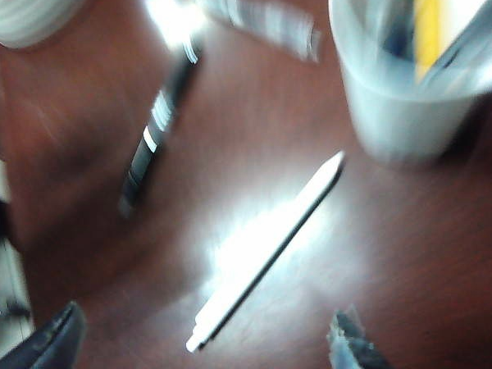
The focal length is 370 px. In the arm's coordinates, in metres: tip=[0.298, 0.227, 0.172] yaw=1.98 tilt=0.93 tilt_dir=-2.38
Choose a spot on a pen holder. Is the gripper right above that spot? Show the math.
Pen holder: pixel (407, 97)
Spot straight below the gripper: (321, 302)
Error right in the image ≈ 0.054 m
Error up in the image ≈ 0.079 m
Image right, in the arm's axes = (cos(yaw), sin(yaw)) = (cos(1.98), sin(1.98)) = (-0.398, 0.917)
Image up, in the arm's axes = (-sin(yaw), cos(yaw)) = (-0.917, -0.398)
Move = error right · image right + error up · image up = 0.054 · (-0.398, 0.917) + 0.079 · (-0.917, -0.398) = (-0.094, 0.018) m
Target = tip + move = (0.298, 0.227) + (-0.094, 0.018) = (0.204, 0.245) m
Length of the move = √((-0.094)² + 0.018²) = 0.096 m
Lined up (within 0.02 m)? 0.096 ≥ 0.02, so no
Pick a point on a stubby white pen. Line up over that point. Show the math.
Stubby white pen: pixel (268, 256)
Spot straight below the gripper: (321, 302)
Error right in the image ≈ -0.030 m
Error up in the image ≈ 0.025 m
Image right, in the arm's axes = (cos(yaw), sin(yaw)) = (cos(1.98), sin(1.98)) = (-0.398, 0.917)
Image up, in the arm's axes = (-sin(yaw), cos(yaw)) = (-0.917, -0.398)
Move = error right · image right + error up · image up = -0.030 · (-0.398, 0.917) + 0.025 · (-0.917, -0.398) = (-0.011, -0.037) m
Target = tip + move = (0.298, 0.227) + (-0.011, -0.037) = (0.287, 0.190) m
Length of the move = √((-0.011)² + (-0.037)²) = 0.039 m
Lined up to begin with (within 0.02 m)? 0.039 ≥ 0.02, so no
